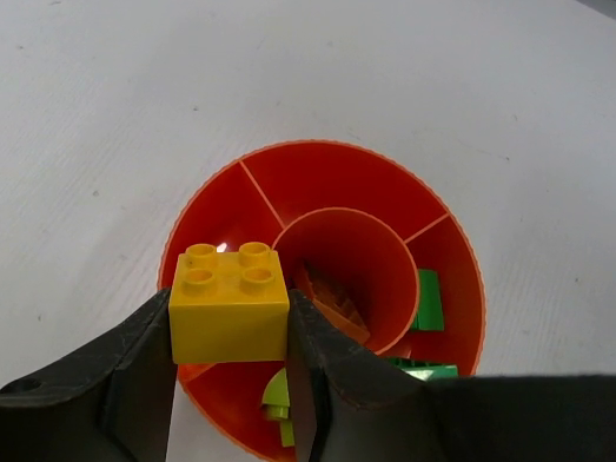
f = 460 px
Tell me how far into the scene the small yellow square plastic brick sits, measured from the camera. The depth is 12.2 centimeters.
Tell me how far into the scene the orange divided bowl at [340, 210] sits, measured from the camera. The depth is 18.9 centimeters.
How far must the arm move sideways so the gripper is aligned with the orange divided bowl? 4.4 centimeters right or so.
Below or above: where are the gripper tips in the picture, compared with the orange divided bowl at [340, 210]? In the picture, the gripper tips are below the orange divided bowl at [340, 210].
